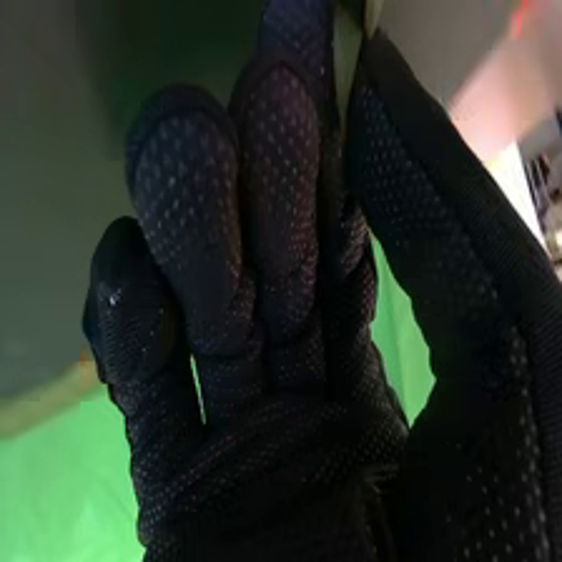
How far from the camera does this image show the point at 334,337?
96 mm

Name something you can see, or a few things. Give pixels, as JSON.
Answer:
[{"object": "thin green strip", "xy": [347, 63]}]

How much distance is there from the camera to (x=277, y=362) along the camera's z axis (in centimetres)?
8.7
